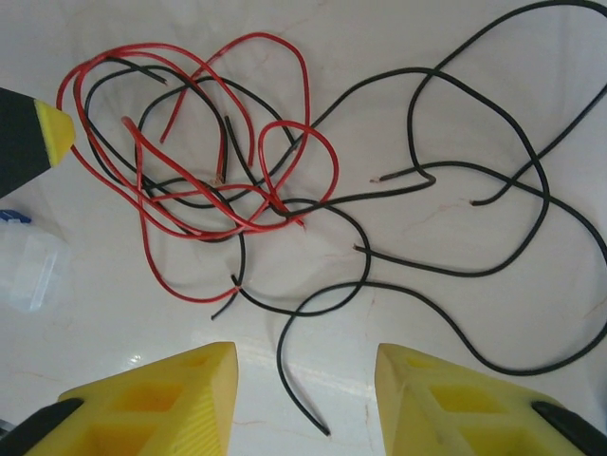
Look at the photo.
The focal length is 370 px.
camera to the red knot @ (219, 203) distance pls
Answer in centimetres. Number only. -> 25.5
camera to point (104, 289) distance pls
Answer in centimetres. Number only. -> 31.1
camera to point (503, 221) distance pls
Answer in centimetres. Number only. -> 22.8
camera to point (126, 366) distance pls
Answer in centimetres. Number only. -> 30.5
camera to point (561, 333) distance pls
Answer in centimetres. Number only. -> 22.0
